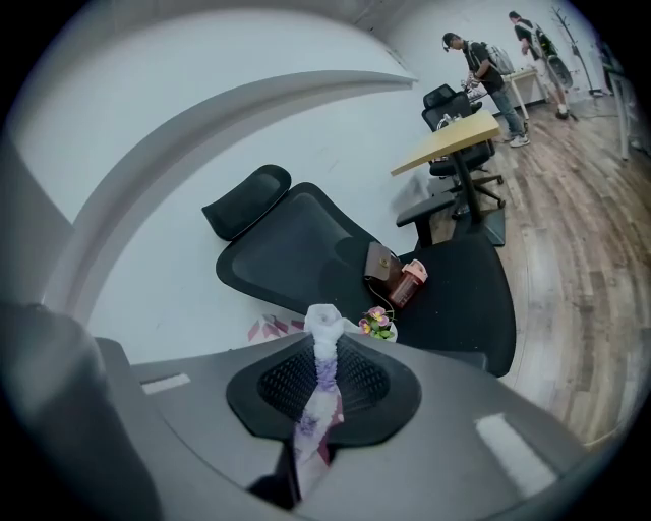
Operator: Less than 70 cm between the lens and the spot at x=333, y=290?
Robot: yes
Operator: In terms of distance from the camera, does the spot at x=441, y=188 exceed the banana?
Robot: I'd need a view that shows the banana, and this one doesn't.
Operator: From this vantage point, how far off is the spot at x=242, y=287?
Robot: Roughly 37.6 cm from the viewpoint.
